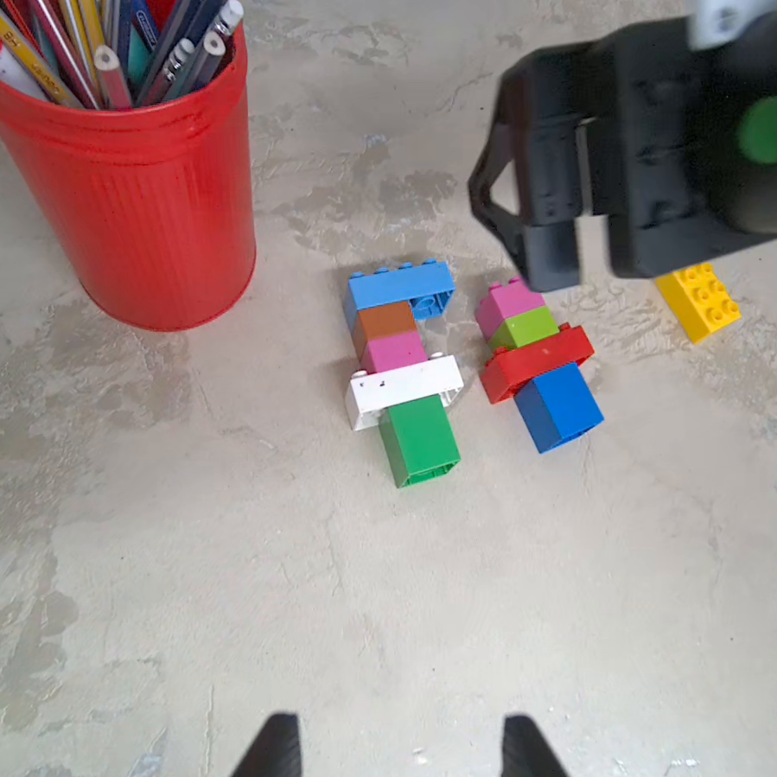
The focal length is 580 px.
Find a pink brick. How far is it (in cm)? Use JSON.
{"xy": [397, 350], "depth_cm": 33.2}
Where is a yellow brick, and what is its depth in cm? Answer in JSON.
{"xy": [697, 296], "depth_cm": 40.3}
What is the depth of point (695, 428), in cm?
39.5
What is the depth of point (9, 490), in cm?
30.1
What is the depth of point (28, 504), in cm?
30.0
